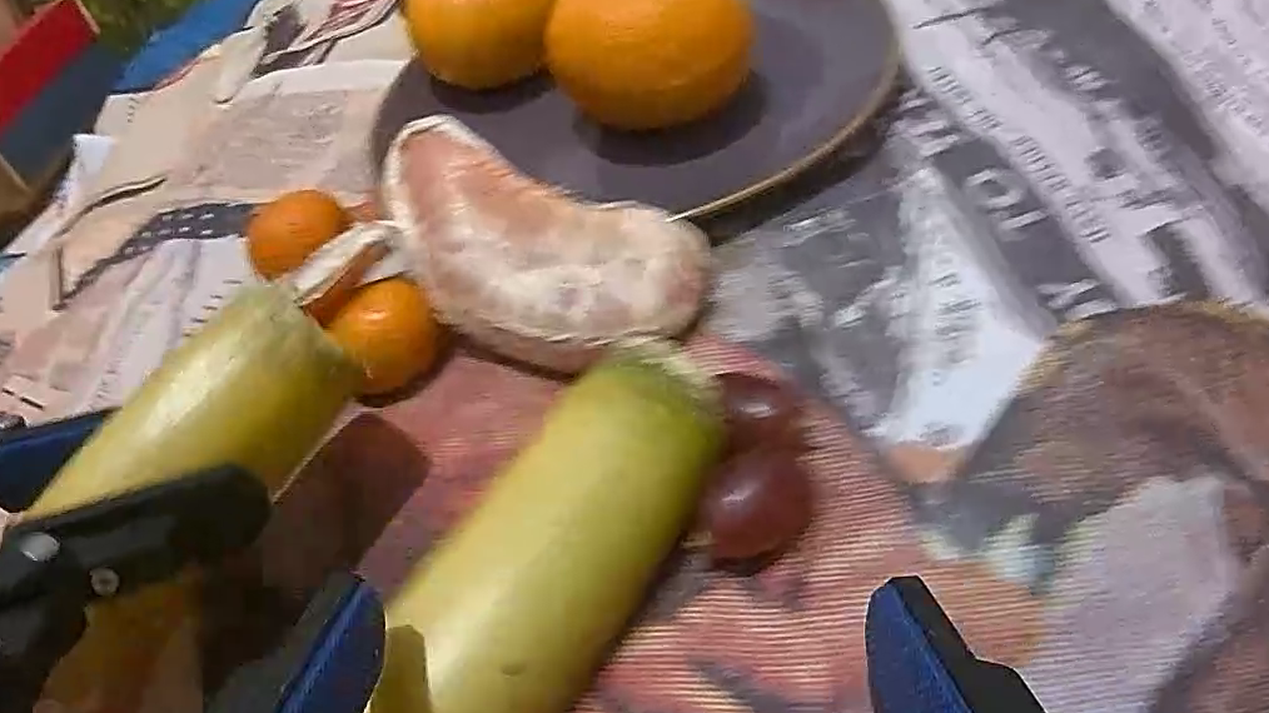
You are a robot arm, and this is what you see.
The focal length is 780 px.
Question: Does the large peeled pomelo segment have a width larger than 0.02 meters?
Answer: Yes

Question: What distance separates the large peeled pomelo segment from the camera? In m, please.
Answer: 0.188 meters

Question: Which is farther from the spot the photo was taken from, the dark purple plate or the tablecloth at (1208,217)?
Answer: The dark purple plate

